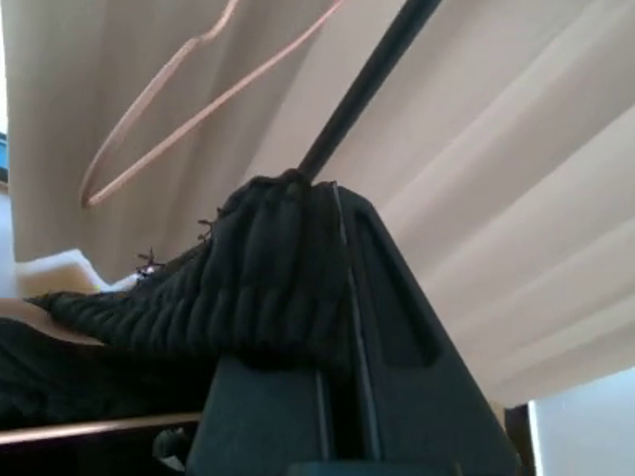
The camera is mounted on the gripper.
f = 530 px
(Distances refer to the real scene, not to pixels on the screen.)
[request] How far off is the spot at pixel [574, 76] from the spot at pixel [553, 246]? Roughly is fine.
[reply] My estimate is 35 cm.
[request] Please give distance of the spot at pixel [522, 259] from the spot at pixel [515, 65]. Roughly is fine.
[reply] Looks like 41 cm.
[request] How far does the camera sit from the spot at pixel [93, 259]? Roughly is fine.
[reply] 115 cm.
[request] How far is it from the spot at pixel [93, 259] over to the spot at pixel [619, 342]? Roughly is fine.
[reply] That's roughly 116 cm.
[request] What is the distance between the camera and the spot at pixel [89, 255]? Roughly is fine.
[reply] Roughly 113 cm from the viewpoint.
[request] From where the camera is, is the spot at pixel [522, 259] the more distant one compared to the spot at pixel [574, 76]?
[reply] Yes.
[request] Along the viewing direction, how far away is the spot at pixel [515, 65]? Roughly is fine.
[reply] Looks like 63 cm.
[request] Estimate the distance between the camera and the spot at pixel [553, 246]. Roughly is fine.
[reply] Approximately 90 cm.
